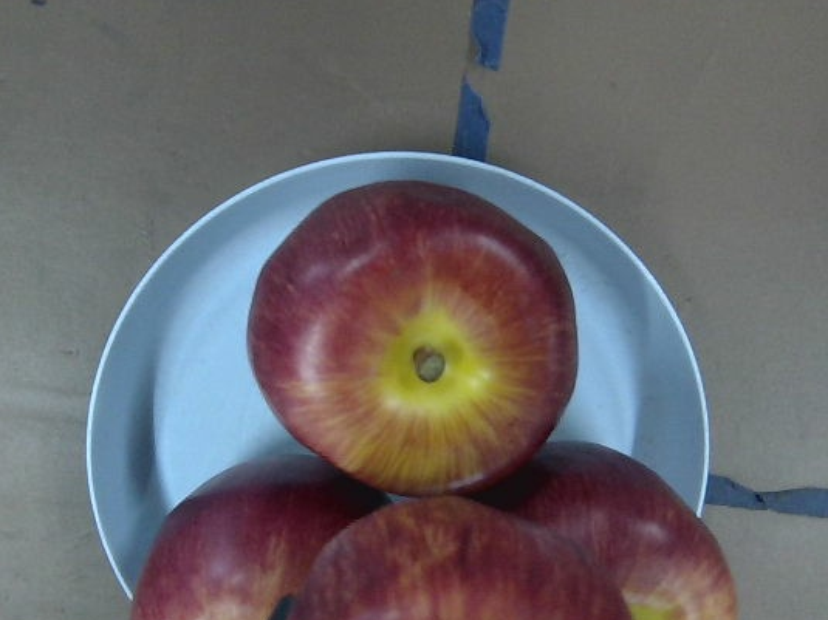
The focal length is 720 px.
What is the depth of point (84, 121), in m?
0.209
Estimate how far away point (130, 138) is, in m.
0.210
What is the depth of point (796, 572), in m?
0.244
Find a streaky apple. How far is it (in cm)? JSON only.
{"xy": [412, 325], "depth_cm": 15.0}
